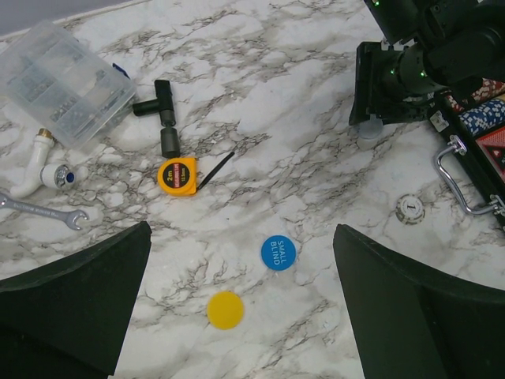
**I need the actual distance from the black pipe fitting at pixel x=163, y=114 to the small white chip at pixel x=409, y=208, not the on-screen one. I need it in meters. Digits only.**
0.400

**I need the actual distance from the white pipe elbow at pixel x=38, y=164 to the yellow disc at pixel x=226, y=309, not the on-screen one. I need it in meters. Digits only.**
0.348

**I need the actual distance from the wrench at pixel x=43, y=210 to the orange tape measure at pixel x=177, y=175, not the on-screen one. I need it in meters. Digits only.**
0.206

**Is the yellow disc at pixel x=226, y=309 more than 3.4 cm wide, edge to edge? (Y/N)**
Y

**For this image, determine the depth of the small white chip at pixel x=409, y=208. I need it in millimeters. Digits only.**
459

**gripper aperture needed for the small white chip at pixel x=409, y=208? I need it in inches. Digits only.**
1.6

